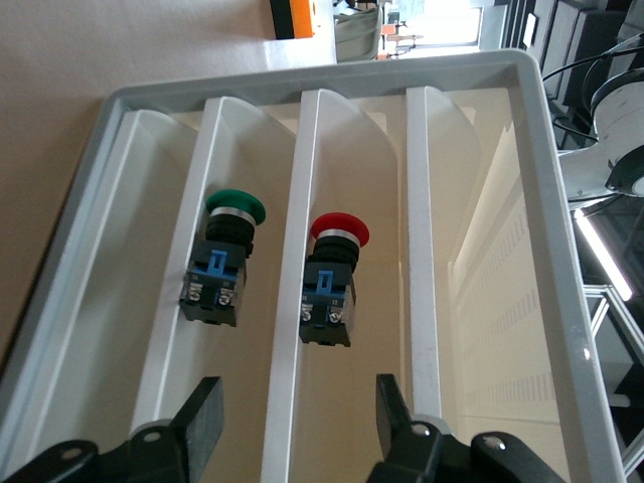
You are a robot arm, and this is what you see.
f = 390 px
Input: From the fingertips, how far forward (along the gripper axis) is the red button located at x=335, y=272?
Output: That'd be 5.3cm.
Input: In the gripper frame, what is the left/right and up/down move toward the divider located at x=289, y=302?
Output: Move the gripper 0.8cm left and 3.1cm up.
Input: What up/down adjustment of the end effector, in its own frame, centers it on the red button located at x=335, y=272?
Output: Move 4.3cm up.
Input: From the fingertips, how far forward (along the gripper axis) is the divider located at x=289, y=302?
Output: That'd be 3.3cm.
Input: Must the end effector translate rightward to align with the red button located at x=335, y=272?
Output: yes
